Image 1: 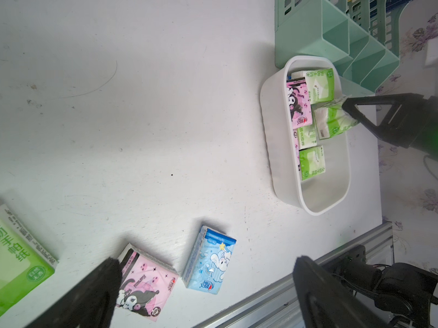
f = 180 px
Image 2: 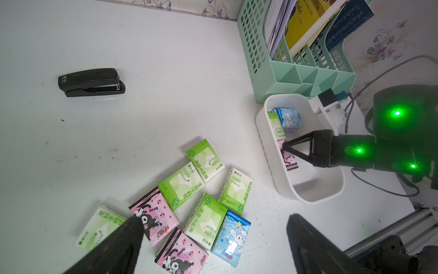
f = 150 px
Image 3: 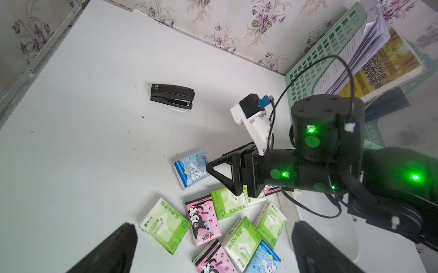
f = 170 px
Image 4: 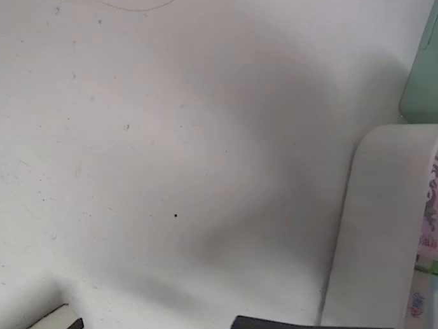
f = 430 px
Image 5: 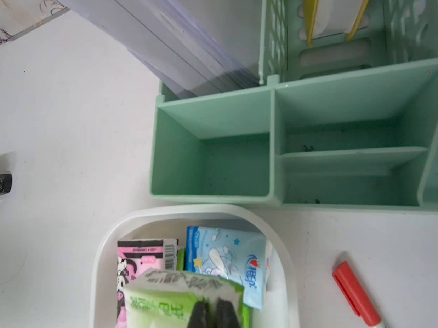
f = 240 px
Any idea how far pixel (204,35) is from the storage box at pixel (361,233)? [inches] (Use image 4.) It's about 8.3 in.
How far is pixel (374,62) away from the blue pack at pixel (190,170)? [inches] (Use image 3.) The distance is about 23.8 in.
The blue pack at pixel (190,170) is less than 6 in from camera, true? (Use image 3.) no
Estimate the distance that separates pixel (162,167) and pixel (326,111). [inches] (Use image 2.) Close to 14.0 in.
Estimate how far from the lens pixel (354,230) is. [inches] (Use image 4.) Roughly 16.5 in from the viewpoint.
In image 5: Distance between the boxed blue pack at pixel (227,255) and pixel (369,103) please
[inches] Just about 5.4 in.
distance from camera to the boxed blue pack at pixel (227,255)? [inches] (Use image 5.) The boxed blue pack at pixel (227,255) sits about 7.3 in away.
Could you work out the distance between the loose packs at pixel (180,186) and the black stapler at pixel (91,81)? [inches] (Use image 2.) ~10.1 in
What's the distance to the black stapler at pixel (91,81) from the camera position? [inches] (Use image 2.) About 11.7 in.
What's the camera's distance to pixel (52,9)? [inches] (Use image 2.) I'd estimate 14.5 in.
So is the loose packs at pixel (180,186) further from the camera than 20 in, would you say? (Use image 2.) no
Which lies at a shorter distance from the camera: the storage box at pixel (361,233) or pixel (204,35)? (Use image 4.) Should be pixel (204,35).
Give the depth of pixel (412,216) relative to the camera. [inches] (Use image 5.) Roughly 7.1 in.
